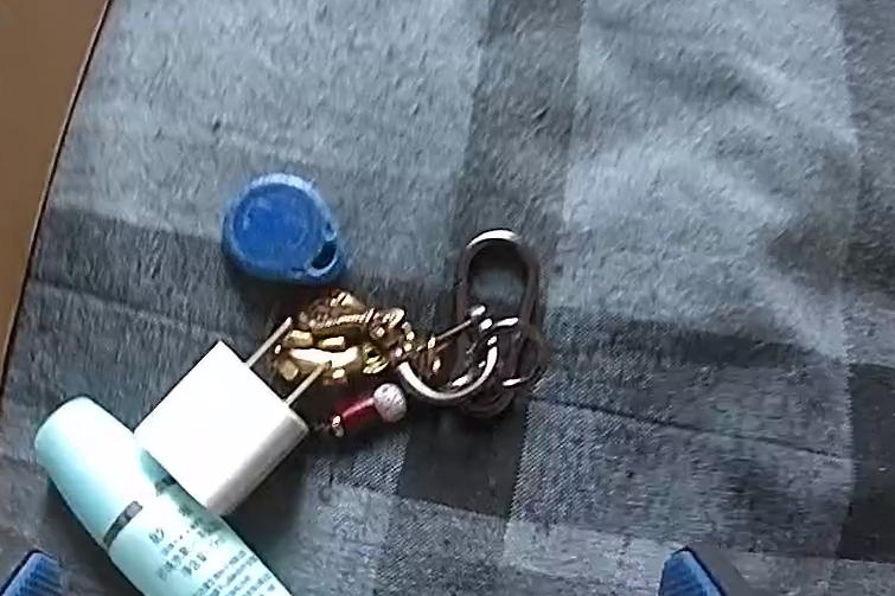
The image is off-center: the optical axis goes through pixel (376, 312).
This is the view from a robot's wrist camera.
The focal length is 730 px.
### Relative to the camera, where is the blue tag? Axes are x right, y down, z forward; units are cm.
[-2.2, -2.7, 17.7]

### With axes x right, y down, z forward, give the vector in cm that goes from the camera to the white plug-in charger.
[-3.2, 1.9, 15.5]

